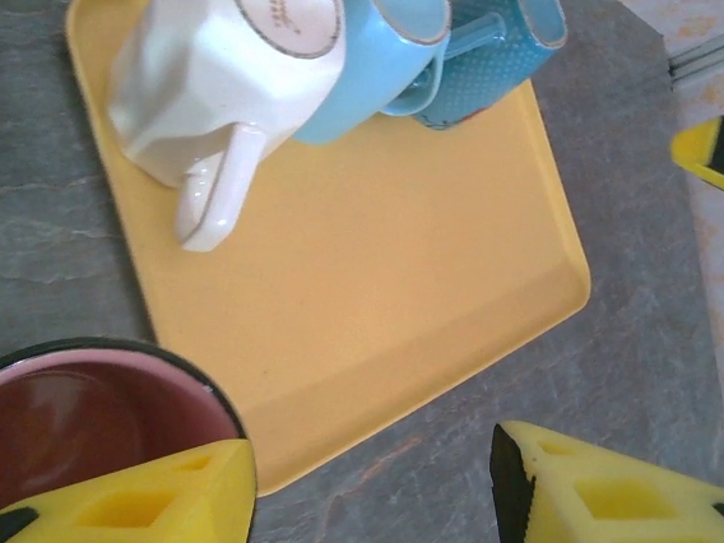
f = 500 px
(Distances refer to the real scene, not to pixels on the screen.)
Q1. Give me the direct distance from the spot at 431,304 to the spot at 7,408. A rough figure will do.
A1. 0.25 meters.

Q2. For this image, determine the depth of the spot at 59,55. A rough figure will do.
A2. 0.24 meters.

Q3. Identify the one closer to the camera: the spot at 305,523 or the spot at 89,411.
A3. The spot at 89,411.

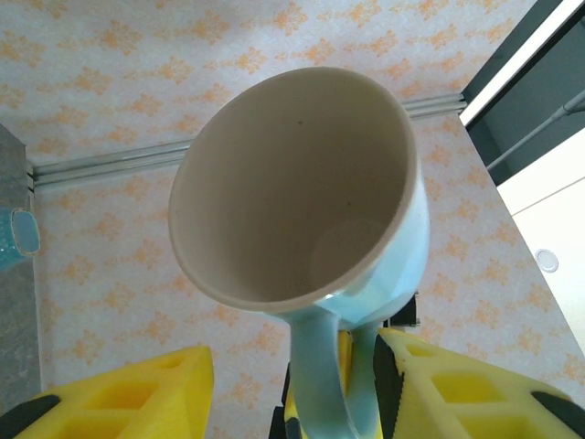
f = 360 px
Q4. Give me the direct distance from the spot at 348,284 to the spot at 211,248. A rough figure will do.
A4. 0.06 meters.

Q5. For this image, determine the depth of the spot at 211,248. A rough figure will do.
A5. 0.13 meters.

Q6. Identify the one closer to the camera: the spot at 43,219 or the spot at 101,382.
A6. The spot at 101,382.

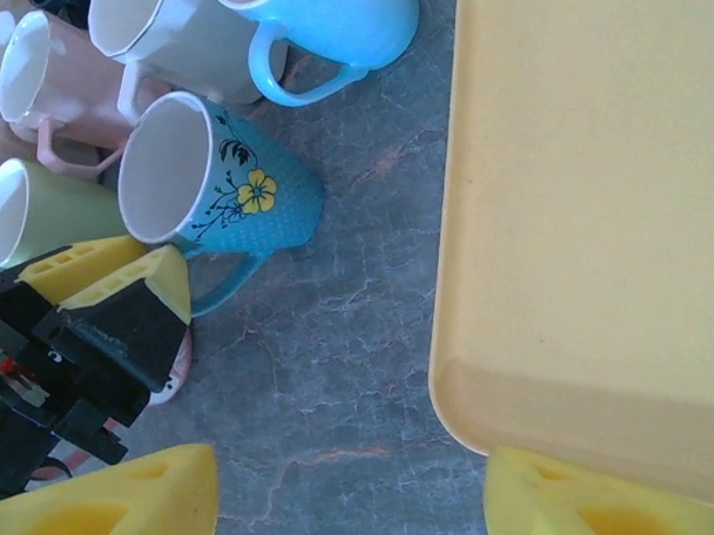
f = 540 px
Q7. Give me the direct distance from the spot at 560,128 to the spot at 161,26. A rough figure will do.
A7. 0.22 meters.

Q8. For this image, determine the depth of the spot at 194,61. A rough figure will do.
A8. 0.33 meters.

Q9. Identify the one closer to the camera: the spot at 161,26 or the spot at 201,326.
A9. The spot at 161,26.

